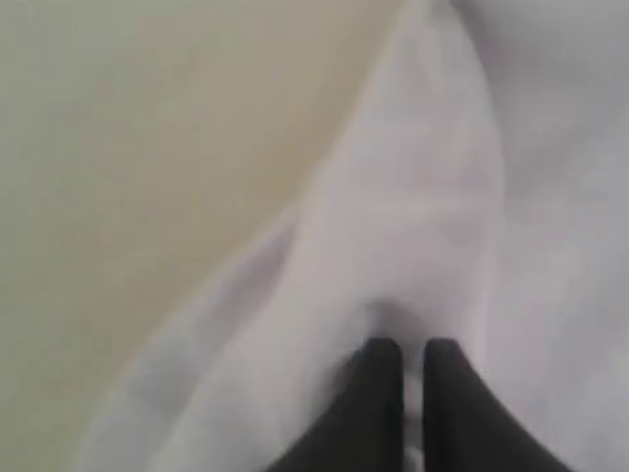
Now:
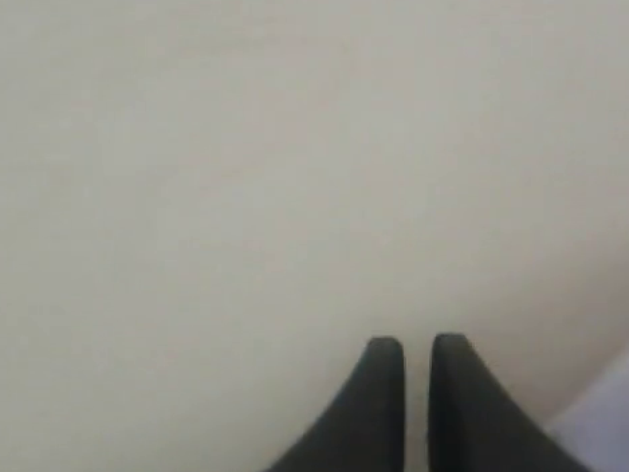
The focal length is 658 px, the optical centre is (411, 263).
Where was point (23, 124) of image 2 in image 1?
out of view
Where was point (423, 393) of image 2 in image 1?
on the gripper
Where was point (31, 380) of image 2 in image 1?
out of view
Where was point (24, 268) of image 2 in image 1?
out of view
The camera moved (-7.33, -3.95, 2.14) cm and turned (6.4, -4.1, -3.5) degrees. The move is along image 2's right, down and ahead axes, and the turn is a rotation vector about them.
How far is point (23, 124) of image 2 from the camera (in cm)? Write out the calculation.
In image 1: out of view, so can't triangulate
Depth by eye ≈ 15.0 cm
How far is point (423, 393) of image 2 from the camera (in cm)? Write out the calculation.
In image 1: it moves with the camera, so can't triangulate
Depth by eye ≈ 9.7 cm
